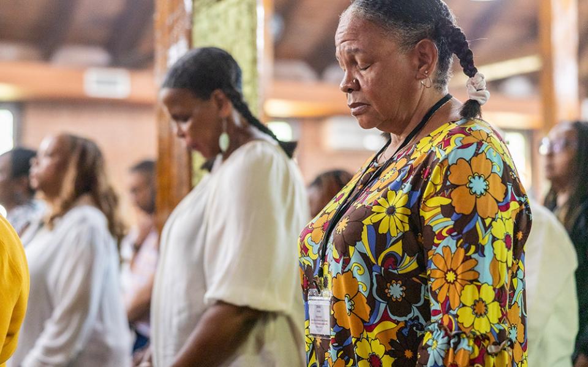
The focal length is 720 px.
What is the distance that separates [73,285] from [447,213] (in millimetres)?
1775

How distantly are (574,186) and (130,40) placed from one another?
20.2ft

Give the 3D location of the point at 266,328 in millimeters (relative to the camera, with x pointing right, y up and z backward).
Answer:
(-68, -352, -1740)

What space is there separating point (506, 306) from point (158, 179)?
182cm

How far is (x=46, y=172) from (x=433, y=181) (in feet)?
6.52

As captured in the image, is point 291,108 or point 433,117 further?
point 291,108

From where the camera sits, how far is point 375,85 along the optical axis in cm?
119

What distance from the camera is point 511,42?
912 cm

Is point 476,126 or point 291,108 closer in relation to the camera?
point 476,126

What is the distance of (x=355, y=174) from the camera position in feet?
4.55

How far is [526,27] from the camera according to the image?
8969mm

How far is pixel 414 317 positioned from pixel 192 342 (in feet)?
2.51

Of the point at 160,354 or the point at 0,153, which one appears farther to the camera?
the point at 0,153

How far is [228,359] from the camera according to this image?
1.72 m

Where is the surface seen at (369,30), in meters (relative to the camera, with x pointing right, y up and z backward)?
(0.12, 0.25, -1.19)

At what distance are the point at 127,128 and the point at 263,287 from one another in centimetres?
718

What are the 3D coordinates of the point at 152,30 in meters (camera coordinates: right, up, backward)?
(-1.51, 1.63, -7.64)

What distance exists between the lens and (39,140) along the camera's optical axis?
811 centimetres

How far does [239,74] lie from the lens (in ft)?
6.34

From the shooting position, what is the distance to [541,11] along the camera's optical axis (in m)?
4.87

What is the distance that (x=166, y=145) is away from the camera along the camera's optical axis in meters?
2.64

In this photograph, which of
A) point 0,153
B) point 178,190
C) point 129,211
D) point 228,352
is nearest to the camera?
point 228,352

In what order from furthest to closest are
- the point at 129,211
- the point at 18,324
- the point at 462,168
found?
the point at 129,211
the point at 18,324
the point at 462,168
